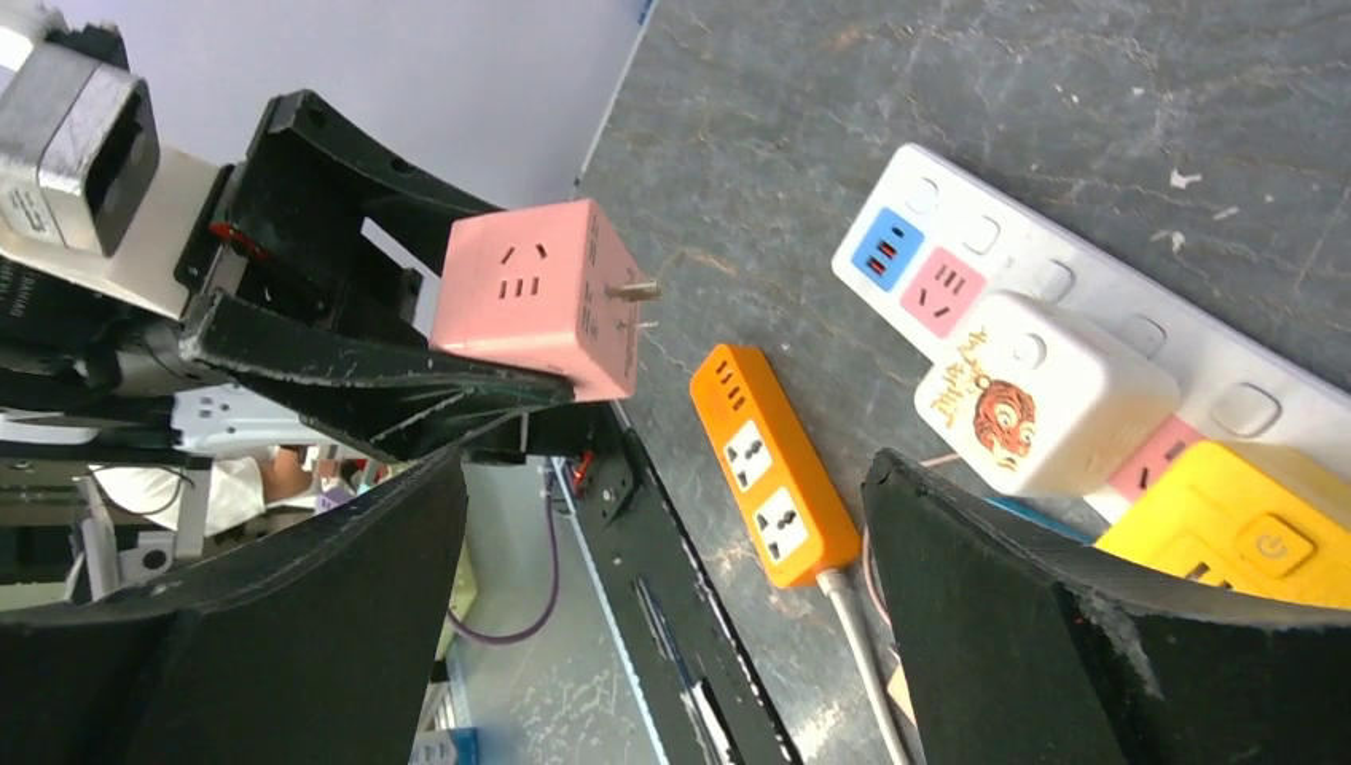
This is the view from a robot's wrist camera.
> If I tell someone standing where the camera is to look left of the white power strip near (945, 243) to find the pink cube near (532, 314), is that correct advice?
Yes
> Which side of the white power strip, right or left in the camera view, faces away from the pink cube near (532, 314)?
Right
